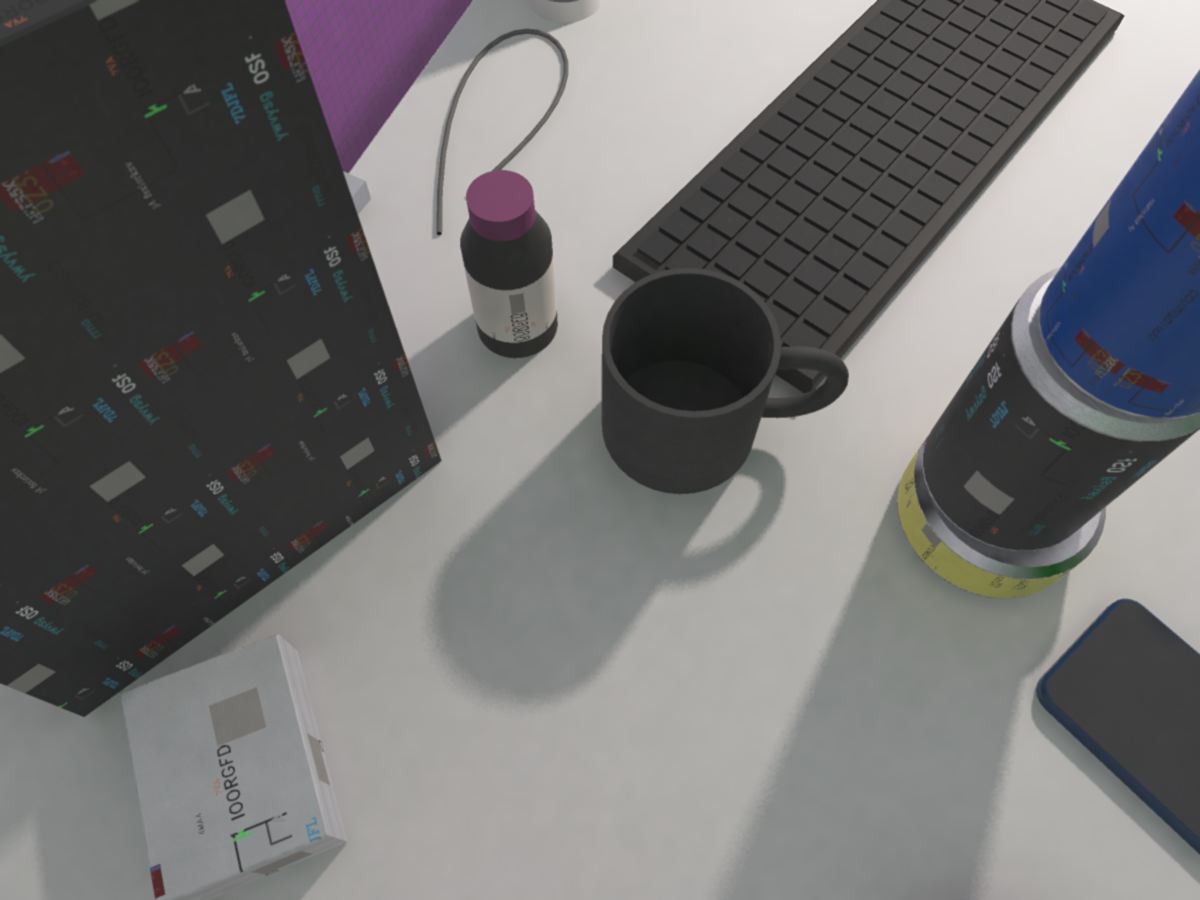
- shallower of the spot at 645,234 and the spot at 66,685: The spot at 66,685.
- the bottle at 509,265 depth (from camera): 423 mm.
- closest between the keyboard at 870,159 and the spot at 328,530: The spot at 328,530.
- closest to lens, the spot at 493,149 or the spot at 978,471: The spot at 978,471.
